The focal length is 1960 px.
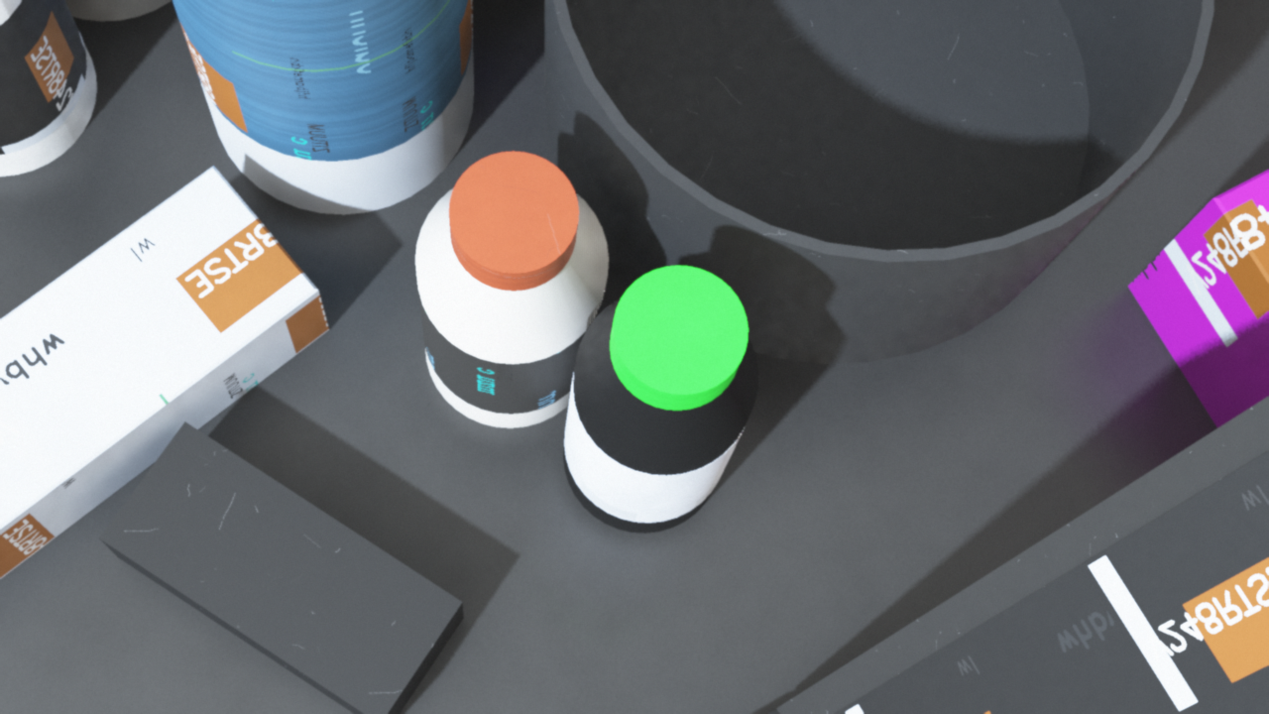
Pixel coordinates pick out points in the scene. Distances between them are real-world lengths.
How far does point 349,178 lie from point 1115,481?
0.231 meters

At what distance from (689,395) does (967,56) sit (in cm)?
20.2

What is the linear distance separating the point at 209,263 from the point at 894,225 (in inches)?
7.67

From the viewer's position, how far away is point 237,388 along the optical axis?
1.758 feet

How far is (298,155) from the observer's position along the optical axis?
522mm

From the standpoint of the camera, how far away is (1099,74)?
57.4cm

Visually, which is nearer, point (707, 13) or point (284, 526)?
point (284, 526)

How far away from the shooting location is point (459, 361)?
498 millimetres

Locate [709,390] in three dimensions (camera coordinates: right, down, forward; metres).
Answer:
(0.017, 0.007, 0.433)

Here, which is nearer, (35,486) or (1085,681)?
(1085,681)

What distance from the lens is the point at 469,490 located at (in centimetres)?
54.2

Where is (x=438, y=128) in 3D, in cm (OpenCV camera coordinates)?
(-5.4, -6.3, 53.7)

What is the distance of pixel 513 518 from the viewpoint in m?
0.541

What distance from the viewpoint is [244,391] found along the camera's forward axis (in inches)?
21.35

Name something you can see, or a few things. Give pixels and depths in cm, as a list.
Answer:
- block (284,575): 50.6 cm

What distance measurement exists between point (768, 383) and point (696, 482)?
0.240ft

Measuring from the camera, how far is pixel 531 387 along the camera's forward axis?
1.673ft

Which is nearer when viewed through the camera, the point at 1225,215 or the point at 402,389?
the point at 1225,215
